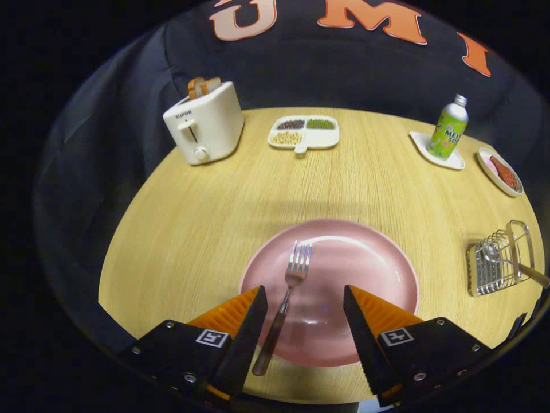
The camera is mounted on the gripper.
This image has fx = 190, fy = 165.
Out of the pink plate @ (369, 264) and the white toaster @ (204, 123), the one further from the camera is the white toaster.
A straight line from the white toaster @ (204, 123) to the green bottle @ (448, 129) would be 514 millimetres long.
A string stretched from pixel (384, 243) to the pink plate @ (369, 264) would measure 36 millimetres.
The depth of pixel (384, 243) is 206 millimetres.
